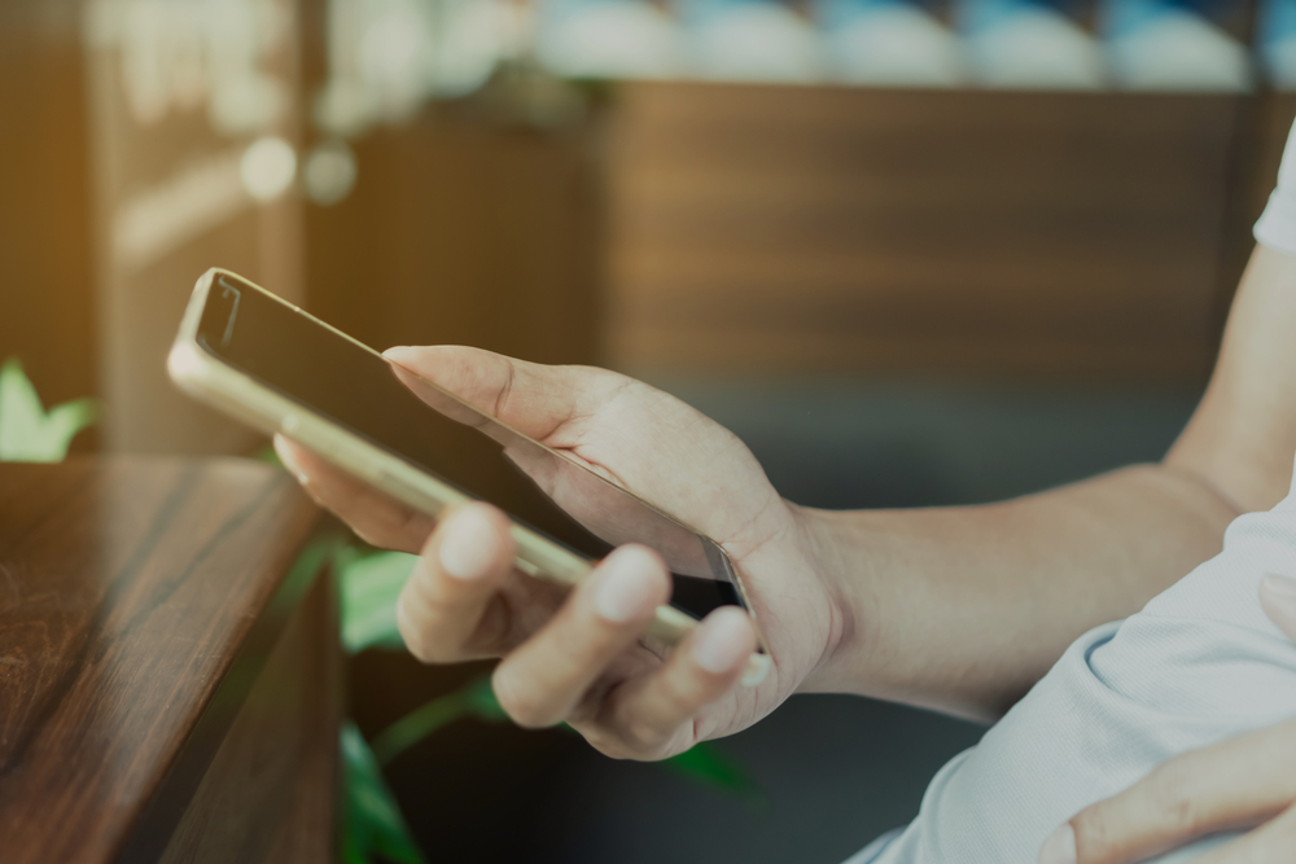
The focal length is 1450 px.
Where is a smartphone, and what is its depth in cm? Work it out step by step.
Location: (432, 444)
Edges: (183, 320), (769, 657)
Size in the image = √((769 − 183)² + (657 − 320)²) = 676 px
Actual size ≈ 13.5 cm
Distance = focal length × actual size / size in the image = 1450 × 13.5 / 676 = 29.0 cm
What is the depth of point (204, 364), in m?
0.259
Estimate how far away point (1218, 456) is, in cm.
36.1
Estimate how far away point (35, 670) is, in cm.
28.9
